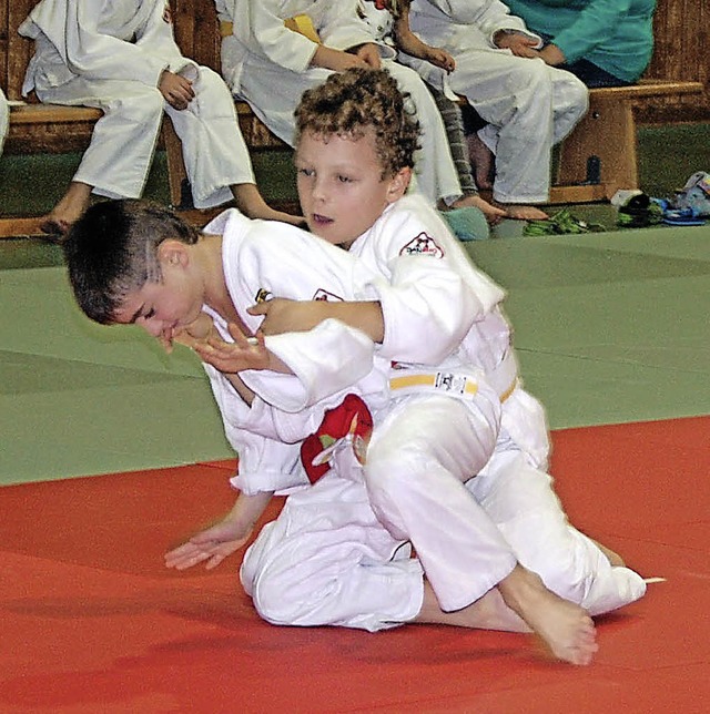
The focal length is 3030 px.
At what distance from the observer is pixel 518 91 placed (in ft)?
46.6

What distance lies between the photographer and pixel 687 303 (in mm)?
10023

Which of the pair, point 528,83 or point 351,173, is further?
point 528,83

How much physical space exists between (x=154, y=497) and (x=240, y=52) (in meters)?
7.53

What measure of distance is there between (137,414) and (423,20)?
7600 mm

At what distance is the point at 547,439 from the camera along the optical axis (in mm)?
4980

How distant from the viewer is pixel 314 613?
181 inches

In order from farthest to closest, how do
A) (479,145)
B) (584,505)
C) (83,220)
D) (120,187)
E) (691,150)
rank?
(691,150) → (479,145) → (120,187) → (584,505) → (83,220)

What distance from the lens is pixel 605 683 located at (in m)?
4.01

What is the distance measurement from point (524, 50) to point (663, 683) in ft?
36.0

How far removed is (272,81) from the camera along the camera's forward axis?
1318cm

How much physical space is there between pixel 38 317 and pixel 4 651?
5380mm

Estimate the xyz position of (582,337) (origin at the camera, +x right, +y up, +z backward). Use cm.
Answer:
(67, 6, -897)

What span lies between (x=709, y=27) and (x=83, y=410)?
12.2m

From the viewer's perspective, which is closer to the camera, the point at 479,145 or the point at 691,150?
the point at 479,145

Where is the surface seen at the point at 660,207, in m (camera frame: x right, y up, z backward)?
(1.44, 0.70, -14.24)

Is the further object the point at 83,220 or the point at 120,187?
the point at 120,187

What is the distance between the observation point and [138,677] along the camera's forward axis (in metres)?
4.14

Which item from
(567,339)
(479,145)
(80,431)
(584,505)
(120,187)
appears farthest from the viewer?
(479,145)

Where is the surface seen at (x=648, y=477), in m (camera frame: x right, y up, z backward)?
(0.59, -0.24, -6.07)

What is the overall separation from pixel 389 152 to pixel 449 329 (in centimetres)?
65

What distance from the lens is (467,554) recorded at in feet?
14.0

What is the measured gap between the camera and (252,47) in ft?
43.0
